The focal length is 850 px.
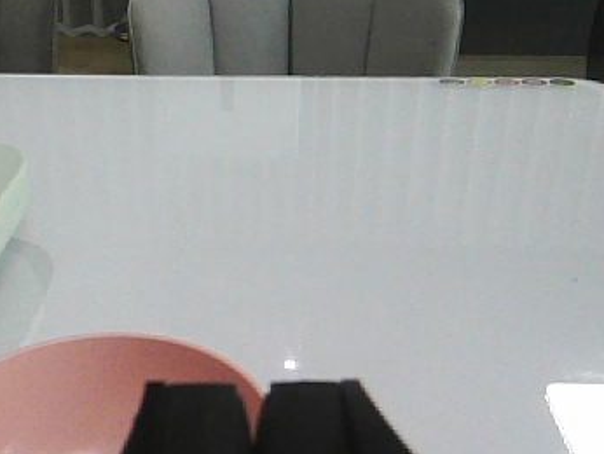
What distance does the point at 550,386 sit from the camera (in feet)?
1.474

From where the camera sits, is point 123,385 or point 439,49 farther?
point 439,49

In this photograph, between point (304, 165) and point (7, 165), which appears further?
point (304, 165)

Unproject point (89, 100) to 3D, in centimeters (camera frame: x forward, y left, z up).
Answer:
(82.7, 20.8, 12.4)

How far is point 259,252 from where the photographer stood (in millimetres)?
563

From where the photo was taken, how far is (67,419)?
1.167ft

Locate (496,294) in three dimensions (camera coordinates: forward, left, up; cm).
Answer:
(53.2, -11.9, -4.1)

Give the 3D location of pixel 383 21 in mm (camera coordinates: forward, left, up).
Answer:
(1181, -111, 282)

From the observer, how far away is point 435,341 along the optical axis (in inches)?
18.92

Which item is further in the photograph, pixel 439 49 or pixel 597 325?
pixel 439 49

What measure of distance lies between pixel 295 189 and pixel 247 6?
0.640 metres

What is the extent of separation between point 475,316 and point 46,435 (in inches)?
10.26

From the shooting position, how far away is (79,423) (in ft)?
1.173

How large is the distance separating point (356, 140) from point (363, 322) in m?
0.303

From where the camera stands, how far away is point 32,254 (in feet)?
1.782

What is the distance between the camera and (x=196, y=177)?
67.3 cm

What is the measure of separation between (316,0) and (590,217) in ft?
2.246

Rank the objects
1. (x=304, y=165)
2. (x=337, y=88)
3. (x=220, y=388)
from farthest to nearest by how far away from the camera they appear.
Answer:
(x=337, y=88), (x=304, y=165), (x=220, y=388)

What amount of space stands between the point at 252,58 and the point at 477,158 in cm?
59.1

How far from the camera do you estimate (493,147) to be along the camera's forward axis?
0.765 meters

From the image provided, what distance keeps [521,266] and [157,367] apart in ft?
0.946

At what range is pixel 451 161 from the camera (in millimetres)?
730

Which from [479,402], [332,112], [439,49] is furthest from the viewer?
[439,49]
